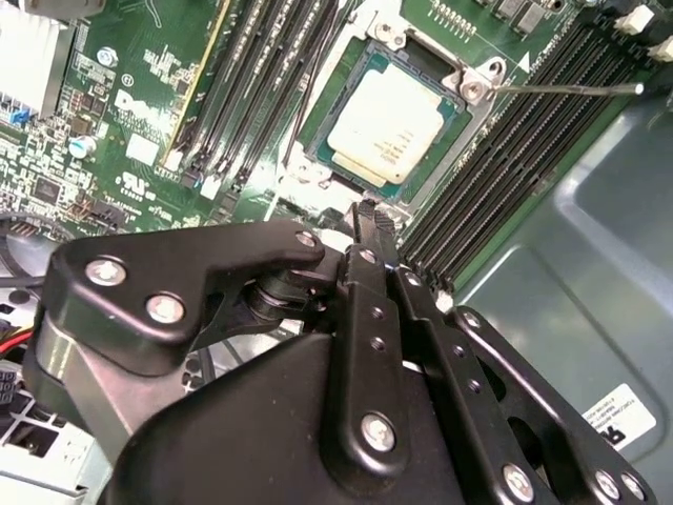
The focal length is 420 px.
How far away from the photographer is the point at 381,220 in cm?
16.2

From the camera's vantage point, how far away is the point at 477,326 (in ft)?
0.39

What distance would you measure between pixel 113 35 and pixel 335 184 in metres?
0.12

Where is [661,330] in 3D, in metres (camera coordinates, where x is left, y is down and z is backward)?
(-0.107, 0.027, -0.135)

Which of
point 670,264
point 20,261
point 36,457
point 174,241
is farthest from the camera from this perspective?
point 20,261

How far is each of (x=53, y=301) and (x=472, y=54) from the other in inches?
7.08

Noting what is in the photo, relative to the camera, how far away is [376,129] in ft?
0.62

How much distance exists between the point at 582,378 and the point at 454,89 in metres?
0.13

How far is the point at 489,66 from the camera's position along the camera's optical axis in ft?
0.59

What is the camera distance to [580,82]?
0.18 metres

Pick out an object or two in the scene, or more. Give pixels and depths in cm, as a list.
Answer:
- cpu [387,124]: 18.7 cm

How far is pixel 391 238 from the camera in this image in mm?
154

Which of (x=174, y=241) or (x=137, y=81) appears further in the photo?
(x=137, y=81)

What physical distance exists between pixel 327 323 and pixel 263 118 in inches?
4.66

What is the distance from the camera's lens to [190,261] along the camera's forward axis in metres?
0.09

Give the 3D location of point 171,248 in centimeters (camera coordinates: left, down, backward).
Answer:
(3.4, 0.0, -8.6)

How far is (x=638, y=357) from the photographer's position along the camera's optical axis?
13.7 cm

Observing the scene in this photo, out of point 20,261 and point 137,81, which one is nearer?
point 137,81
